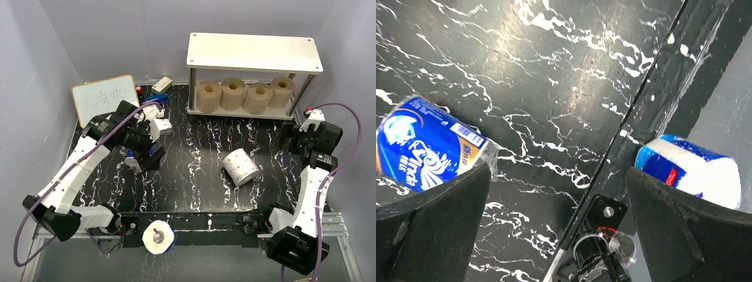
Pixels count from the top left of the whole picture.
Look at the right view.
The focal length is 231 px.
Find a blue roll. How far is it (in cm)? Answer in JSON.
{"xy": [426, 144], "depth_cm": 25.2}
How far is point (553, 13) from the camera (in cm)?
32.8
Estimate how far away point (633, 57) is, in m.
0.359
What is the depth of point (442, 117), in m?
0.278
